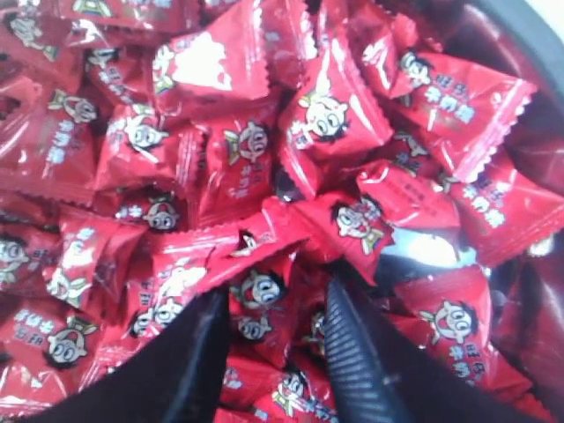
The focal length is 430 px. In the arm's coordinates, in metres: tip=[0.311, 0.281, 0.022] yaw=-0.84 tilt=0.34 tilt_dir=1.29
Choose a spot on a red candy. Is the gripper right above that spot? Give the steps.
Red candy: at (508, 213)
Going straight down, the gripper lands at: (290, 286)
Error right in the picture ≈ 0.062 m
Error up in the picture ≈ 0.027 m
Picture right, in the arm's axes = (cos(yaw), sin(yaw)) = (cos(-0.84), sin(-0.84)) = (0.667, -0.745)
Picture up, in the arm's axes = (-sin(yaw), cos(yaw)) = (0.745, 0.667)
Move = error right · picture right + error up · picture up = 0.062 · (0.667, -0.745) + 0.027 · (0.745, 0.667) = (0.061, -0.028) m
Target = tip + move = (0.311, 0.281) + (0.061, -0.028) = (0.372, 0.253) m
Length of the move = √(0.061² + (-0.028)²) = 0.067 m
Lined up (within 0.02 m)? 0.067 ≥ 0.02, so no
